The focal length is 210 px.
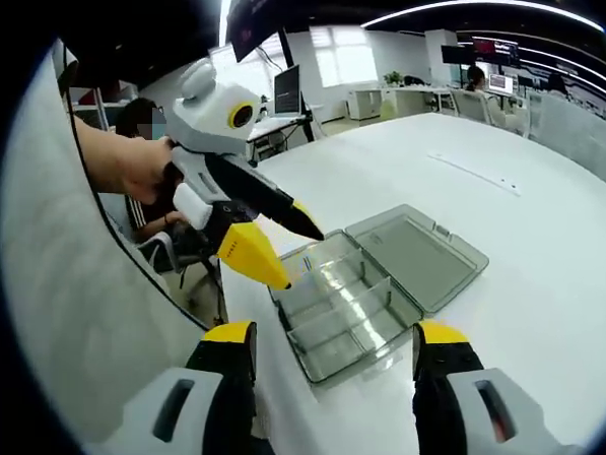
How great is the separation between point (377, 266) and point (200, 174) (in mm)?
194

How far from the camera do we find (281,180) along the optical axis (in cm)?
59.8

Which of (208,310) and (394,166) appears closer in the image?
(394,166)

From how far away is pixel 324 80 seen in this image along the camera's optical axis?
4.011 meters

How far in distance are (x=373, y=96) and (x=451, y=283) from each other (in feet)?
16.765

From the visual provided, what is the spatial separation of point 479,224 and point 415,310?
221 mm

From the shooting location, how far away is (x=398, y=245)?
0.873 feet

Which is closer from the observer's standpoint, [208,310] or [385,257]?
[385,257]

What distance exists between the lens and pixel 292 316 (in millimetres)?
248

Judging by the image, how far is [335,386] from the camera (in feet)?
0.543

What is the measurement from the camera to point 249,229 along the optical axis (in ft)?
0.360

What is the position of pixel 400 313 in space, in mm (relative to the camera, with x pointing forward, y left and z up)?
(198, -102, -93)

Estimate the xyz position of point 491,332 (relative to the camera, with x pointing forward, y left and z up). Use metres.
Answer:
(0.140, -0.199, -0.115)

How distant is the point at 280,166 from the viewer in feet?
2.312

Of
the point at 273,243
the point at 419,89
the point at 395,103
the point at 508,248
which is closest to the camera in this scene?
the point at 508,248

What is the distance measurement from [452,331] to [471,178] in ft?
1.490

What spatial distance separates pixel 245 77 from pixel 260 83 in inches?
14.38

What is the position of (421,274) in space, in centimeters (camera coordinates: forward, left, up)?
(22.3, -14.1, -5.7)

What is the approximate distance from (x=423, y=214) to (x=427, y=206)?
0.077m

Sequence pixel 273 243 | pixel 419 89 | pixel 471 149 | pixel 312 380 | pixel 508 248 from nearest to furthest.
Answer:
pixel 312 380 < pixel 508 248 < pixel 273 243 < pixel 471 149 < pixel 419 89

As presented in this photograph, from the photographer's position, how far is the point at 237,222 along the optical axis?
10.8cm

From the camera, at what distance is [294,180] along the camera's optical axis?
56.9cm

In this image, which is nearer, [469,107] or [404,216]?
[404,216]
